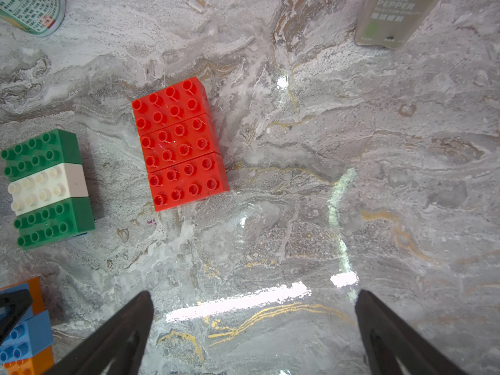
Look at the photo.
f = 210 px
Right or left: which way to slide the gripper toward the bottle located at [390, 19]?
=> right
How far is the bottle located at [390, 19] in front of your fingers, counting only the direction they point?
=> 5 in in the pointing direction.
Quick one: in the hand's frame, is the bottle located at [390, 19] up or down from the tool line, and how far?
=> Move the gripper 5 in up.
